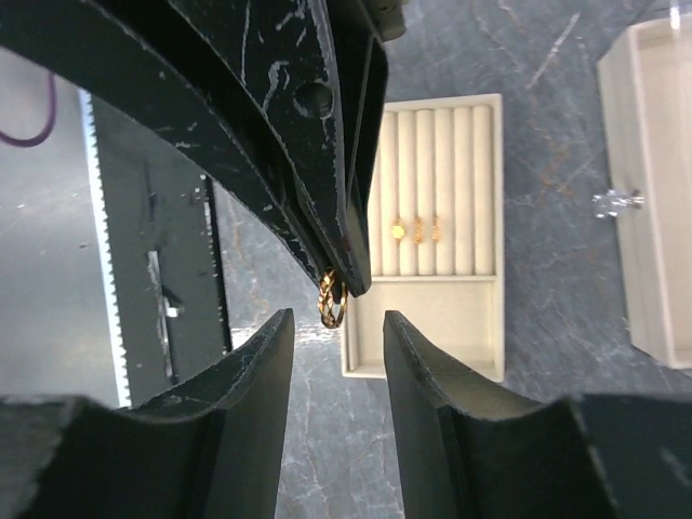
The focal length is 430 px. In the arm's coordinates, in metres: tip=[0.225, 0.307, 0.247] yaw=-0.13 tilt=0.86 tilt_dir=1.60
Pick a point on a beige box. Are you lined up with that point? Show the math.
Beige box: at (644, 75)
Where the gripper would land if lowered vertically: (338, 319)
Error right in the image: about 0.182 m
Error up in the image: about 0.146 m
Image right, in the arm's axes = (cos(yaw), sin(yaw)) = (cos(-0.13), sin(-0.13)) = (0.992, -0.130)
Image up, in the arm's axes = (-sin(yaw), cos(yaw)) = (0.130, 0.992)
Move = error right * image right + error up * image up = 0.182 * (0.992, -0.130) + 0.146 * (0.130, 0.992) = (0.200, 0.121) m
Goal = tip + move = (0.225, 0.307) + (0.200, 0.121) = (0.425, 0.428) m
Distance to move = sqrt(0.200^2 + 0.121^2) = 0.234 m
Lined up (within 0.02 m)? 0.234 >= 0.02, so no
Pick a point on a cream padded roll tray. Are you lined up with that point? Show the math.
Cream padded roll tray: at (436, 194)
Where the gripper would land if lowered vertically: (338, 319)
Error right in the image: about 0.041 m
Error up in the image: about 0.072 m
Image right, in the arm's axes = (cos(yaw), sin(yaw)) = (cos(-0.13), sin(-0.13)) = (0.992, -0.130)
Image up, in the arm's axes = (-sin(yaw), cos(yaw)) = (0.130, 0.992)
Move = error right * image right + error up * image up = 0.041 * (0.992, -0.130) + 0.072 * (0.130, 0.992) = (0.050, 0.066) m
Goal = tip + move = (0.225, 0.307) + (0.050, 0.066) = (0.275, 0.373) m
Distance to move = sqrt(0.050^2 + 0.066^2) = 0.083 m
Lined up (within 0.02 m)? 0.083 >= 0.02, so no
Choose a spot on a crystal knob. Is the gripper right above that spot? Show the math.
Crystal knob: at (609, 204)
Where the gripper would land if lowered vertically: (338, 319)
Error right in the image: about 0.160 m
Error up in the image: about 0.056 m
Image right, in the arm's axes = (cos(yaw), sin(yaw)) = (cos(-0.13), sin(-0.13)) = (0.992, -0.130)
Image up, in the arm's axes = (-sin(yaw), cos(yaw)) = (0.130, 0.992)
Move = error right * image right + error up * image up = 0.160 * (0.992, -0.130) + 0.056 * (0.130, 0.992) = (0.166, 0.035) m
Goal = tip + move = (0.225, 0.307) + (0.166, 0.035) = (0.391, 0.342) m
Distance to move = sqrt(0.166^2 + 0.035^2) = 0.170 m
Lined up (within 0.02 m)? 0.170 >= 0.02, so no
